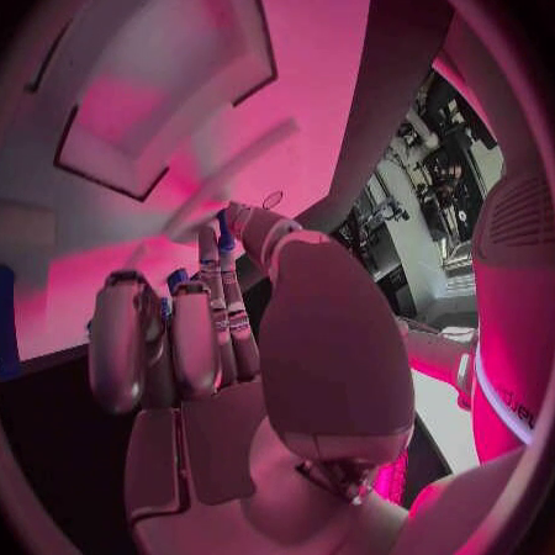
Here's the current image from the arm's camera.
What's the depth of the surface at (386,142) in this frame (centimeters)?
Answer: 18.1 centimetres
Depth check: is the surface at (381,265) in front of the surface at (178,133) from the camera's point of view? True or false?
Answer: False
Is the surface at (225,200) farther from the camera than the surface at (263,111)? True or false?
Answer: True
